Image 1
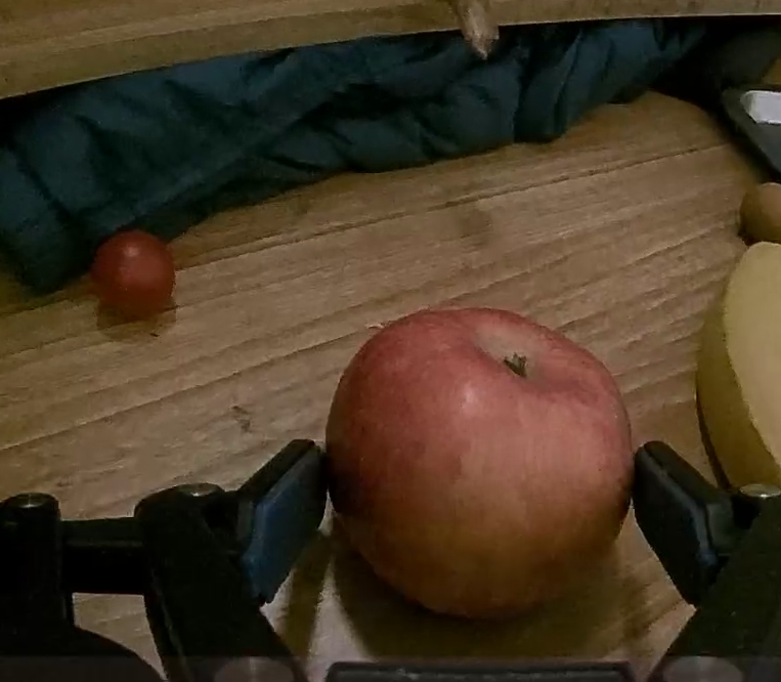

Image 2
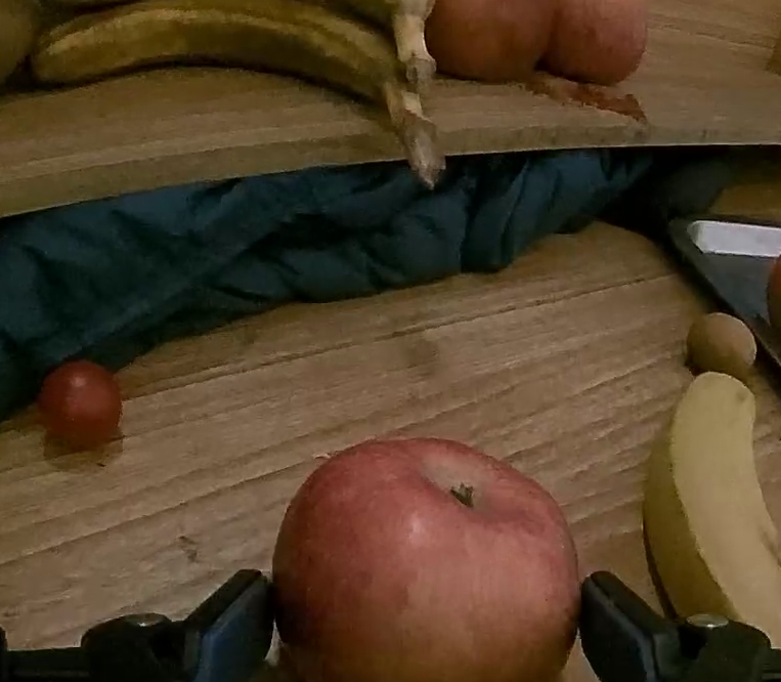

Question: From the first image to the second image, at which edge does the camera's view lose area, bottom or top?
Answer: bottom

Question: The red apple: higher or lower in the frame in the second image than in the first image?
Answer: lower

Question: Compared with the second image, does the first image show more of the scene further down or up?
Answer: down

